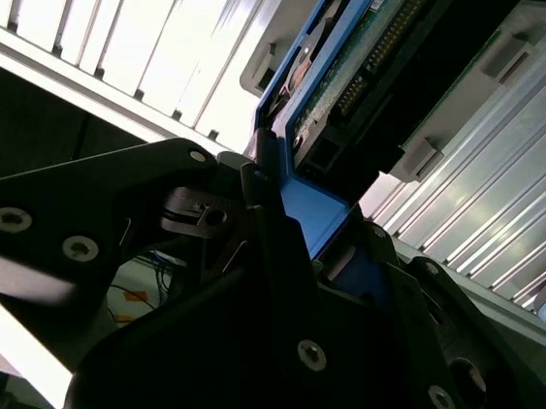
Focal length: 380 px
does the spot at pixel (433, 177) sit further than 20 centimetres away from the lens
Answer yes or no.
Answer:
yes
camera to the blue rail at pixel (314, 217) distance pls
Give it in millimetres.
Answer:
134
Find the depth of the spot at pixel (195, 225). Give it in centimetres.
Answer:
11.3
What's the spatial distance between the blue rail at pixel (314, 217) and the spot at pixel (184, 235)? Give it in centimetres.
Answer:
4.5
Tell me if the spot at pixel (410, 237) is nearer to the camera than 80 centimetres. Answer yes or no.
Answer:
yes
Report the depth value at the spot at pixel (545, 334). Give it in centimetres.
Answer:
53.1
